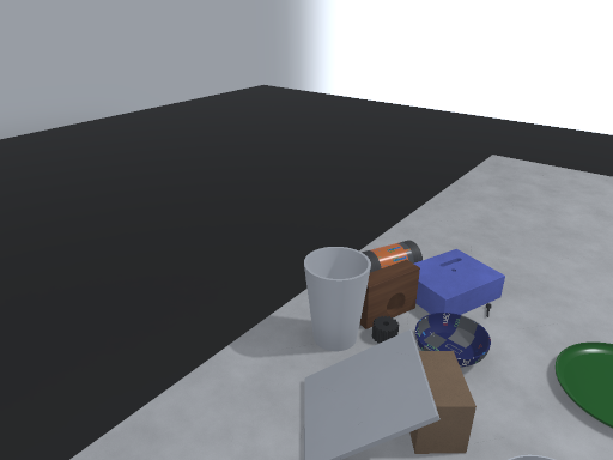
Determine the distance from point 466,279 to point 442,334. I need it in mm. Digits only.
93
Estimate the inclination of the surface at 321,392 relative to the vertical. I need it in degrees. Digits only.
59
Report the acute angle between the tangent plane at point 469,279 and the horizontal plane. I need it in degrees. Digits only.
0
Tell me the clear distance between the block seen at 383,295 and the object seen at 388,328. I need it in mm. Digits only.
7
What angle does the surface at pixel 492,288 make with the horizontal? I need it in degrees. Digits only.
89
